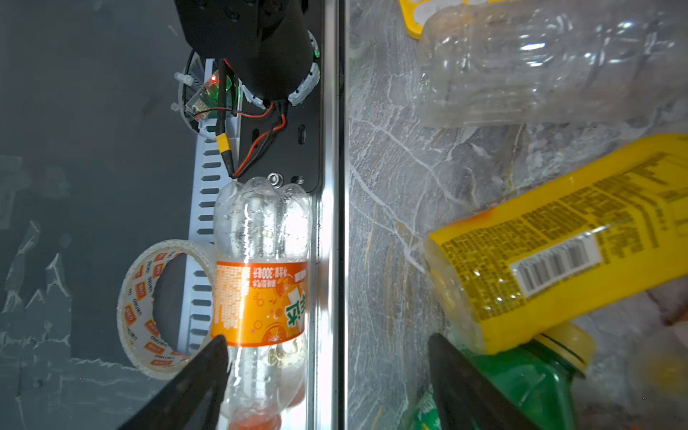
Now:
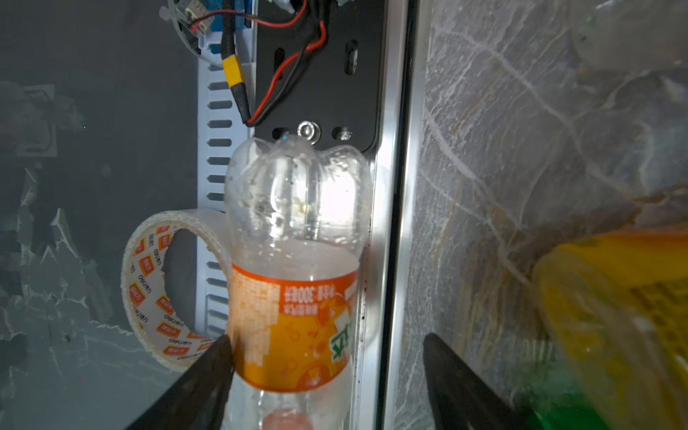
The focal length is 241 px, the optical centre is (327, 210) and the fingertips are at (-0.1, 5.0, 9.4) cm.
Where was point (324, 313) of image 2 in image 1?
[280, 287]
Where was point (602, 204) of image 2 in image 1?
[457, 214]
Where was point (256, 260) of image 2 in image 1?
[234, 254]
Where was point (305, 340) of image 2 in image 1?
[267, 306]
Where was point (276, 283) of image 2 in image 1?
[247, 266]
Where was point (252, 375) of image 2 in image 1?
[230, 337]
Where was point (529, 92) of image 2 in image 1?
[407, 152]
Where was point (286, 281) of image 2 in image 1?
[254, 264]
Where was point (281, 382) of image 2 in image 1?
[250, 339]
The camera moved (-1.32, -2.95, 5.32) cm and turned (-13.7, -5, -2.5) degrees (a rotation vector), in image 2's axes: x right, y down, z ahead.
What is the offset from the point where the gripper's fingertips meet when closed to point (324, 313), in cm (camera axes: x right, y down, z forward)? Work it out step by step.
Match in image 1: (280, 287)
Lens distortion: small
Corrected for the turn = (280, 287) rotated by (13.7, 5, 2.5) degrees = (301, 225)
Parallax in y = 225 - 313 = -88 px
Pixels from centre = 225 - 210 = 15 px
Depth = (focal length * move down - pixels from centre * move ahead) / parallax = (241 * (-2.95) - 15 * 5.32) / (-88) = (-710.95 - 79.8) / (-88) = -790.75 / (-88) = 9.0 cm
Right of the camera ≈ -0.1 cm
Down from the camera ≈ 3.6 cm
Offset = (right, down, depth) - fingertips = (-0.1, 3.6, 9.0) - (-0.1, 5.0, 9.4) = (0.0, -1.4, -0.4) cm
If I closed now, would that point be between the fingertips? maybe
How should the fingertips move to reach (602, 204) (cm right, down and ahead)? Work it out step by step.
Match in image 1: (457, 214)
Lens distortion: small
Corrected for the turn = (457, 214) rotated by (13.7, 5, 2.5) degrees = (490, 161)
Parallax in x = 490 - 602 = -112 px
Pixels from centre = 490 - 327 = 163 px
Depth = (focal length * move right - pixels from centre * move ahead) / parallax = (241 * (-1.32) - 163 * 5.32) / (-112) = (-318.12 - 867.16) / (-112) = -1185.28 / (-112) = 10.6 cm
Right of the camera = (x - centre x) * depth / focal length = (602 - 327) * 10.6 / 241 = 12.1 cm
Down from the camera = (y - centre y) * depth / focal length = (204 - 210) * 10.6 / 241 = -0.3 cm
Offset = (right, down, depth) - fingertips = (12.1, -0.3, 10.6) - (-0.1, 5.0, 9.4) = (12.2, -5.3, 1.2) cm
If I closed now, would that point be between the fingertips? no
